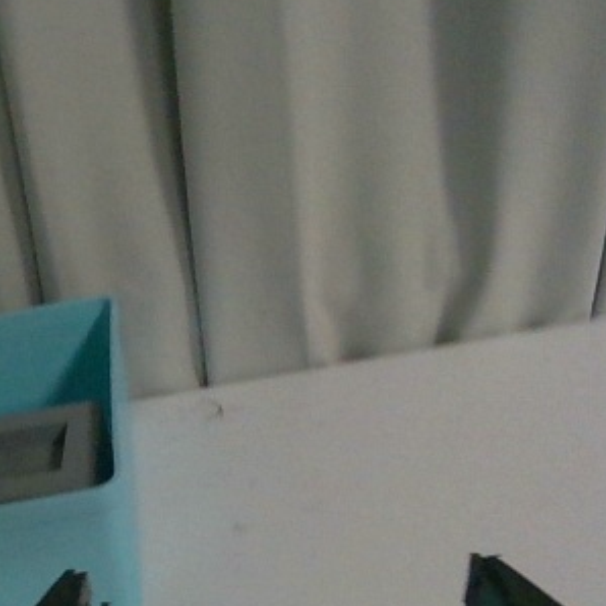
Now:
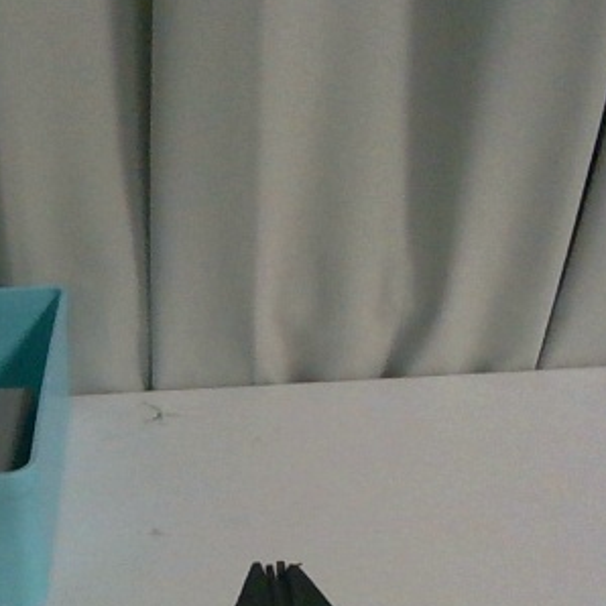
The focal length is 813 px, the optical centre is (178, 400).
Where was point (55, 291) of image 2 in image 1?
[105, 301]
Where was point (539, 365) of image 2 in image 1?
[595, 311]
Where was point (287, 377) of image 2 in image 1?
[341, 355]
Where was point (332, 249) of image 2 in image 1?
[373, 224]
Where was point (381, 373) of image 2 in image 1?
[435, 339]
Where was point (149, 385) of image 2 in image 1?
[204, 380]
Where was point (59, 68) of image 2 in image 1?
[86, 81]
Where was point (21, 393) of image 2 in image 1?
[89, 407]
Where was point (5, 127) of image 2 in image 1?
[39, 146]
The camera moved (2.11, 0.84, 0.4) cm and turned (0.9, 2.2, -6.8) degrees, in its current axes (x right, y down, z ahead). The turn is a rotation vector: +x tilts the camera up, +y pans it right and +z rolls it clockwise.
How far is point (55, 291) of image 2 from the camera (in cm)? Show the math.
Same point in image 1: (105, 301)
Lens distortion: small
With the camera's turn undone = (105, 301) rotated by (-0.9, -2.2, 6.8) degrees = (85, 304)
Shift in x = 85 - 55 = 30 px
Pixels from centre = 85 - 178 = -93 px
Depth = (focal length · move right - pixels from centre · move ahead) / shift = (813 · 2.11 - (-93) · 0.4) / 30 = (1715.43 - (-37.2)) / 30 = 1752.63 / 30 = 58.4 cm
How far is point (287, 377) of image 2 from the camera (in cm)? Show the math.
Same point in image 1: (341, 355)
Lens distortion: small
With the camera's turn undone = (341, 355) rotated by (-0.9, -2.2, 6.8) degrees = (312, 386)
Shift in x = 312 - 287 = 25 px
Pixels from centre = 312 - 178 = 134 px
Depth = (focal length · move right - pixels from centre · move ahead) / shift = (813 · 2.11 - 134 · 0.4) / 25 = (1715.43 - 53.6) / 25 = 1661.83 / 25 = 66.5 cm
